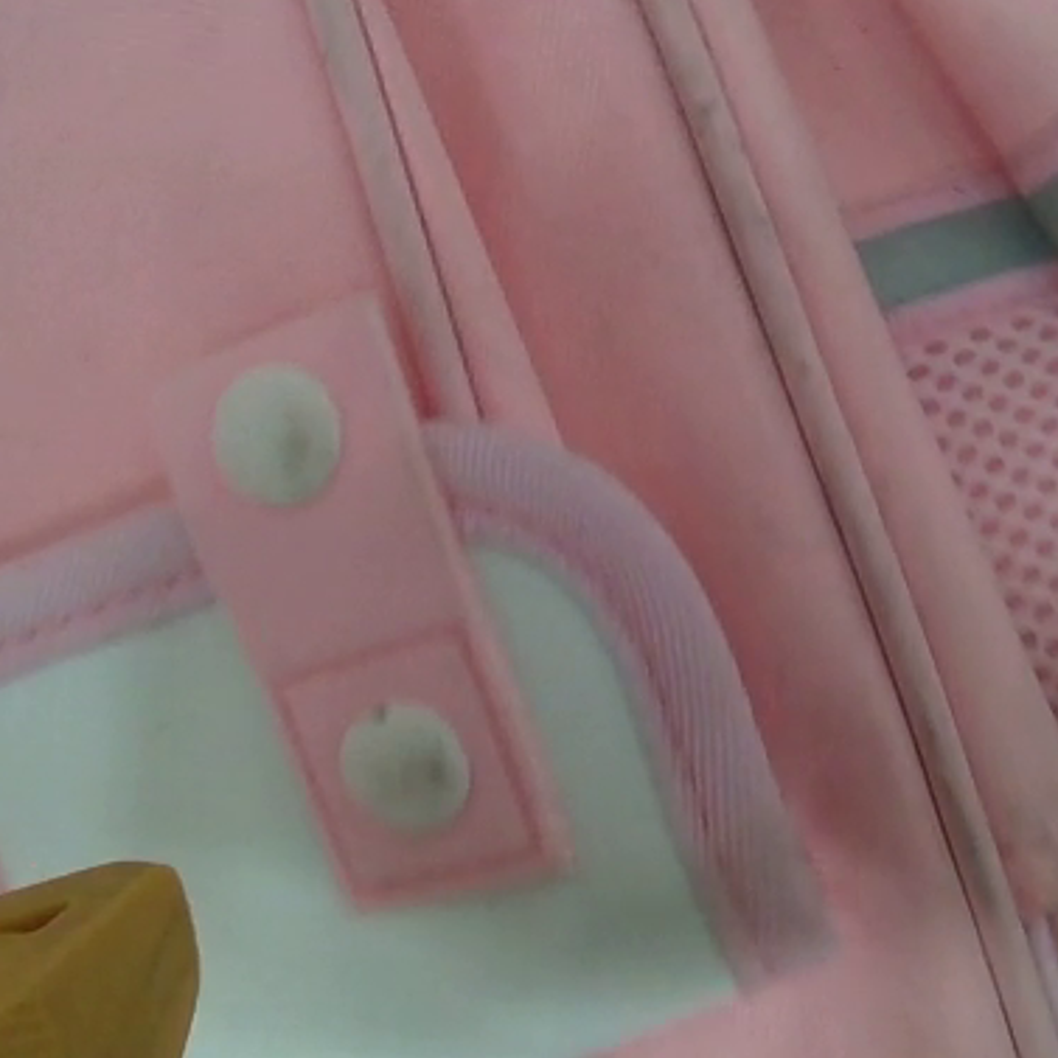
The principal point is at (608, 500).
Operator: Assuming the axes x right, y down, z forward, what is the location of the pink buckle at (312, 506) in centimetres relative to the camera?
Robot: -2.7, 0.1, 10.1
